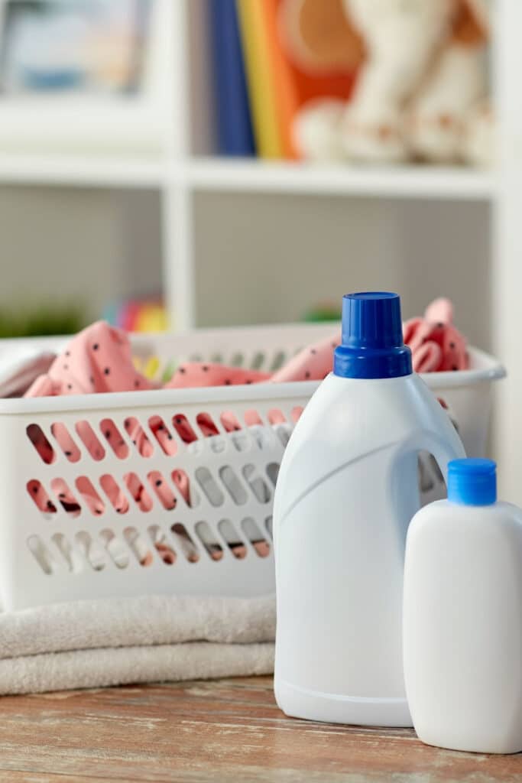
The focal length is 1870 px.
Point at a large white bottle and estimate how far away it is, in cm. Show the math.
Position in the image: (352, 524)
Edges: (327, 718), (380, 292)
Size in pixels = √((380 − 327)² + (718 − 292)²) = 429 px
Physical size ≈ 27.5 cm
Distance from the camera = focal length × physical size / size in pixels = 1870 × 27.5 / 429 = 119.9 cm
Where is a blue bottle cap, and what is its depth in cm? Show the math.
Position in the image: (371, 337)
Edges: (371, 291), (372, 378)
Size in pixels = √((372 − 371)² + (378 − 291)²) = 87 px
Physical size ≈ 5.5 cm
Distance from the camera = focal length × physical size / size in pixels = 1870 × 5.5 / 87 = 118.2 cm
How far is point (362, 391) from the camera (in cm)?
119.5
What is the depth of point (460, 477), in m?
1.160
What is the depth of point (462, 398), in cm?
137.8
